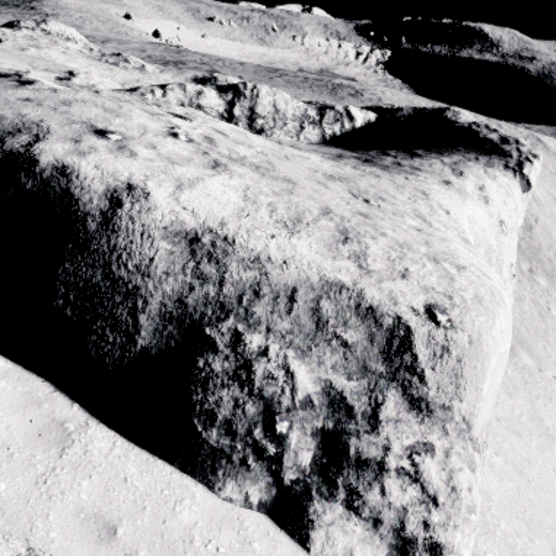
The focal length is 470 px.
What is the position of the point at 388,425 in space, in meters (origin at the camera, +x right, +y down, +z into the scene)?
(1.55, 2.06, 6.24)

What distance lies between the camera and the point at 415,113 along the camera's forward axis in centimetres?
2336

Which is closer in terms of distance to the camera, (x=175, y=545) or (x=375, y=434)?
(x=175, y=545)

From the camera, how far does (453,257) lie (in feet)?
28.5

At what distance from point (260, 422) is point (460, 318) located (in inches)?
139

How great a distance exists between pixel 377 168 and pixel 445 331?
9.91 m

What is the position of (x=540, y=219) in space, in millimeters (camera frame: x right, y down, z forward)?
(20947, -4473, 37612)

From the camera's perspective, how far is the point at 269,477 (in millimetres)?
5717

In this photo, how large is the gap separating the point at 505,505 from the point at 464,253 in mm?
5053

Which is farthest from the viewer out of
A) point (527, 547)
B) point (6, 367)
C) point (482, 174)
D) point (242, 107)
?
point (242, 107)

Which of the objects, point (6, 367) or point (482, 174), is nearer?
point (6, 367)

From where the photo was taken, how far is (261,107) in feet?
67.5

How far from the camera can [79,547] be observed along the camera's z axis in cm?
427

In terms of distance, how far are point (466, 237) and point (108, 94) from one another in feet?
28.9

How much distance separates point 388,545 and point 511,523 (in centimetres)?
389

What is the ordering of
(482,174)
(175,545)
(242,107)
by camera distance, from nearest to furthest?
(175,545)
(482,174)
(242,107)

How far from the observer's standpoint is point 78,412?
18.9 feet

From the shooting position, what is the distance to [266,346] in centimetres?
624

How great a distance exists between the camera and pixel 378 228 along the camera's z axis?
8.39 m

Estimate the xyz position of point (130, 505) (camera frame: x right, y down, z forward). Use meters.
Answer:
(-1.63, 2.52, 4.91)

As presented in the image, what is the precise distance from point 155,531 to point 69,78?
891 inches

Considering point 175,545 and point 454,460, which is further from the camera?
point 454,460

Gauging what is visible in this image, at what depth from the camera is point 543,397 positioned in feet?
55.4
